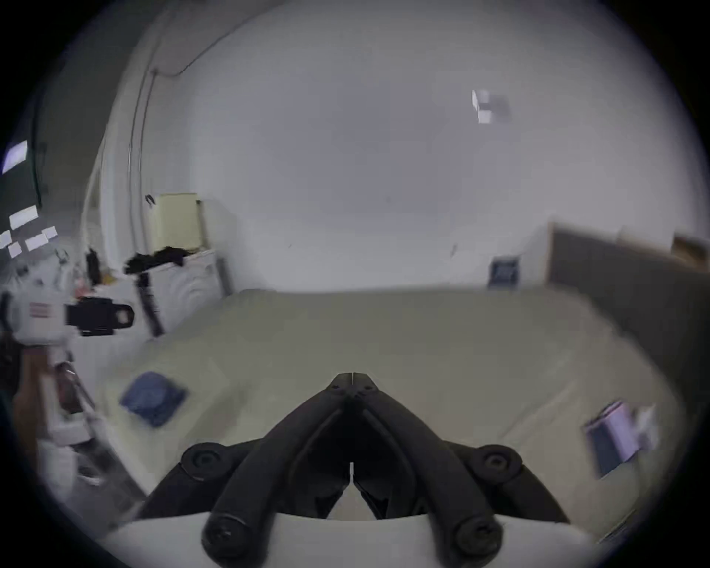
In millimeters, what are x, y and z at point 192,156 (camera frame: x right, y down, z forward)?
(-1474, -1160, 1283)

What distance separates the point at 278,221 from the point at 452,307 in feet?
3.733

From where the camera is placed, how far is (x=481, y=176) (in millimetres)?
913

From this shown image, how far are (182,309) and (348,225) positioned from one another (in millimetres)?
1187

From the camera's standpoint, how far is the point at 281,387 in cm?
50.0

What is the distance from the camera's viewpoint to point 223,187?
1286 millimetres

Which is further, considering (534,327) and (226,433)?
(534,327)

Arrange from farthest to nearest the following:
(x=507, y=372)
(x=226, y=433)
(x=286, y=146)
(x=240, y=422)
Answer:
(x=286, y=146) → (x=507, y=372) → (x=240, y=422) → (x=226, y=433)

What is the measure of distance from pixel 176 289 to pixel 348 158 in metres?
1.320

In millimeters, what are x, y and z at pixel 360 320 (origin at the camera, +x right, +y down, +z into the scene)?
(23, 160, 921)

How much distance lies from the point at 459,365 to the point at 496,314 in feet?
1.525

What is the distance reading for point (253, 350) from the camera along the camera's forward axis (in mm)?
680

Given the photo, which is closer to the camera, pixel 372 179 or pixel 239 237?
pixel 372 179

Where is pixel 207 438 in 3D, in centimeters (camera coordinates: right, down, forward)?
(-32.6, 34.0, 30.3)

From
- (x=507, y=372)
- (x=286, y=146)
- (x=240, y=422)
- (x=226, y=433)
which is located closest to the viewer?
(x=226, y=433)

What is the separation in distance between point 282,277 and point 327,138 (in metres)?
0.926

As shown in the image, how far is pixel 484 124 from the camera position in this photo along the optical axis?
2.665 feet

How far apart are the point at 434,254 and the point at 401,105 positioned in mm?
891

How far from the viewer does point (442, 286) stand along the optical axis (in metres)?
1.114

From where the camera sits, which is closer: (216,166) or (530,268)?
(530,268)

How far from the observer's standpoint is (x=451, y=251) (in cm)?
105.9

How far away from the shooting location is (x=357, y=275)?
121.1cm

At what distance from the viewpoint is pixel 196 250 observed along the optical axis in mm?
1345
